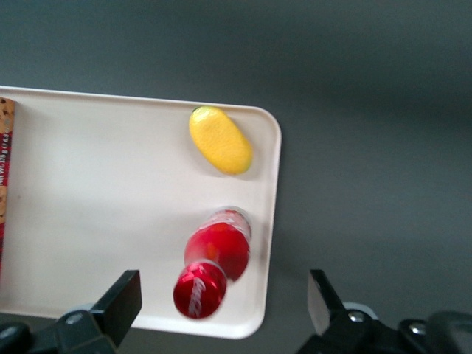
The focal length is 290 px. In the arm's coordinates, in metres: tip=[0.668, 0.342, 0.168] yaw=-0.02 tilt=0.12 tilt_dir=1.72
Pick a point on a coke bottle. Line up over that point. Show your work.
Coke bottle: at (212, 262)
Spot straight below the gripper: (224, 262)
Gap right in the picture ≈ -0.007 m
Gap up in the picture ≈ 0.001 m
Picture right, in the arm's axes = (cos(yaw), sin(yaw)) = (cos(-0.02), sin(-0.02)) = (1.000, -0.020)
Picture up, in the arm's axes = (-sin(yaw), cos(yaw)) = (0.020, 1.000)
Move = gap right · picture right + gap up · picture up = -0.007 · (1.000, -0.020) + 0.001 · (0.020, 1.000) = (-0.007, 0.001) m
Goal = tip + move = (0.668, 0.342) + (-0.007, 0.001) = (0.661, 0.343) m
Distance to move = √((-0.007)² + 0.001²) = 0.007 m
Lined up before moving (within 0.02 m)? 0.007 < 0.02, so yes
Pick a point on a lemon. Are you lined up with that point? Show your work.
Lemon: at (220, 140)
Spot straight below the gripper: (224, 262)
Gap right in the picture ≈ -0.013 m
Gap up in the picture ≈ 0.092 m
Picture right, in the arm's axes = (cos(yaw), sin(yaw)) = (cos(-0.02), sin(-0.02)) = (1.000, -0.020)
Picture up, in the arm's axes = (-sin(yaw), cos(yaw)) = (0.020, 1.000)
Move = gap right · picture right + gap up · picture up = -0.013 · (1.000, -0.020) + 0.092 · (0.020, 1.000) = (-0.011, 0.092) m
Goal = tip + move = (0.668, 0.342) + (-0.011, 0.092) = (0.657, 0.434) m
Distance to move = √((-0.011)² + 0.092²) = 0.093 m
Lined up (within 0.02 m)? 0.093 ≥ 0.02, so no
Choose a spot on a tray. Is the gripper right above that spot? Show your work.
Tray: at (110, 221)
Spot straight below the gripper: (224, 262)
Gap right in the picture ≈ -0.150 m
Gap up in the picture ≈ 0.002 m
Picture right, in the arm's axes = (cos(yaw), sin(yaw)) = (cos(-0.02), sin(-0.02)) = (1.000, -0.020)
Picture up, in the arm's axes = (-sin(yaw), cos(yaw)) = (0.020, 1.000)
Move = gap right · picture right + gap up · picture up = -0.150 · (1.000, -0.020) + 0.002 · (0.020, 1.000) = (-0.150, 0.005) m
Goal = tip + move = (0.668, 0.342) + (-0.150, 0.005) = (0.518, 0.347) m
Distance to move = √((-0.150)² + 0.005²) = 0.150 m
Lined up (within 0.02 m)? 0.150 ≥ 0.02, so no
